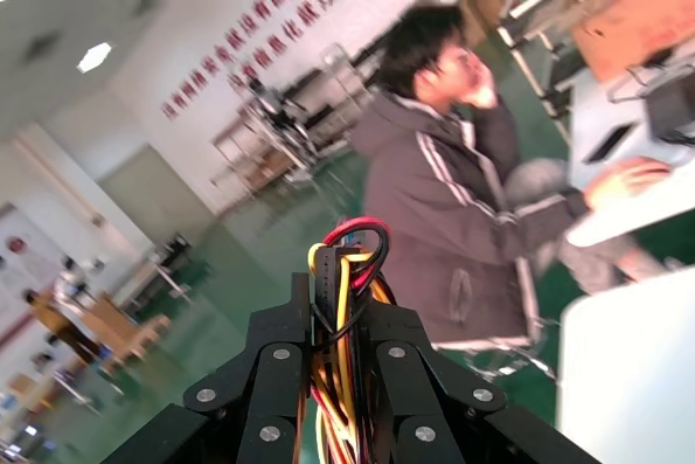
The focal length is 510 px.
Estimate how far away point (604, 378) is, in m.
0.782
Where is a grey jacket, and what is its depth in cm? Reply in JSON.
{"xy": [443, 158], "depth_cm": 126.7}
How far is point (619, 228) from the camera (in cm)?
107.1
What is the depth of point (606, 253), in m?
1.418
